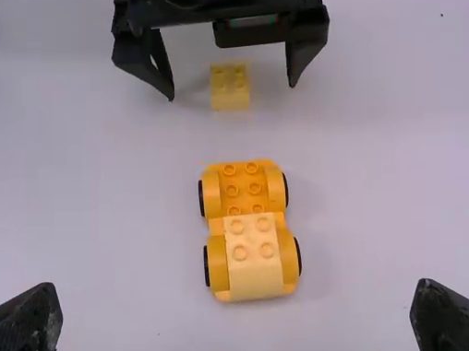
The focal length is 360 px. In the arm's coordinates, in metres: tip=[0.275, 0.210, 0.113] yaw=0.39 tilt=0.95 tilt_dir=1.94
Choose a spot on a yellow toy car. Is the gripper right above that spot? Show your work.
Yellow toy car: at (253, 257)
Where the gripper would land: (233, 339)
Offset right in the image ≈ 0.011 m
Offset up in the image ≈ 0.041 m
Image right, in the arm's axes = (cos(yaw), sin(yaw)) = (cos(0.39), sin(0.39)) = (0.925, 0.380)
Image up, in the arm's axes = (-sin(yaw), cos(yaw)) = (-0.380, 0.925)
Move = offset right * image right + offset up * image up = 0.011 * (0.925, 0.380) + 0.041 * (-0.380, 0.925) = (-0.005, 0.042) m
New position = tip + move = (0.275, 0.210) + (-0.005, 0.042) = (0.270, 0.252) m
Length of the move = sqrt((-0.005)^2 + 0.042^2) = 0.042 m
Lined up (within 0.02 m)? 0.042 >= 0.02, so no
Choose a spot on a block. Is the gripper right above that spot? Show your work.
Block: at (230, 86)
Where the gripper would land: (233, 339)
Offset right in the image ≈ -0.003 m
Offset up in the image ≈ 0.186 m
Image right, in the arm's axes = (cos(yaw), sin(yaw)) = (cos(0.39), sin(0.39)) = (0.925, 0.380)
Image up, in the arm's axes = (-sin(yaw), cos(yaw)) = (-0.380, 0.925)
Move = offset right * image right + offset up * image up = -0.003 * (0.925, 0.380) + 0.186 * (-0.380, 0.925) = (-0.073, 0.171) m
New position = tip + move = (0.275, 0.210) + (-0.073, 0.171) = (0.202, 0.381) m
Length of the move = sqrt((-0.073)^2 + 0.171^2) = 0.186 m
Lined up (within 0.02 m)? 0.186 >= 0.02, so no
